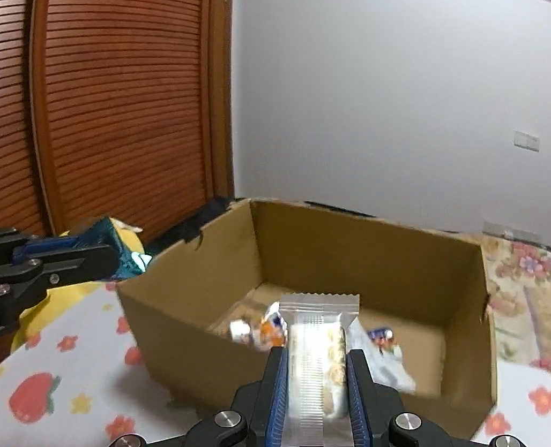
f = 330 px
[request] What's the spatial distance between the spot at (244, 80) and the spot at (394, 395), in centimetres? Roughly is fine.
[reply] It's about 235 centimetres.
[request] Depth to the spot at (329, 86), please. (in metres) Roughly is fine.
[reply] Roughly 1.92 metres.
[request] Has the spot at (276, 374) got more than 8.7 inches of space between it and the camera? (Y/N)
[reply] N
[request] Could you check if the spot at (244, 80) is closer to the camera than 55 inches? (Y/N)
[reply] N
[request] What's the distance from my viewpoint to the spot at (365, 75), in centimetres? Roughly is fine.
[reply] The depth is 180 centimetres.
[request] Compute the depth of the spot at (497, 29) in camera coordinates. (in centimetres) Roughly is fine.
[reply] Somewhere near 132 centimetres.
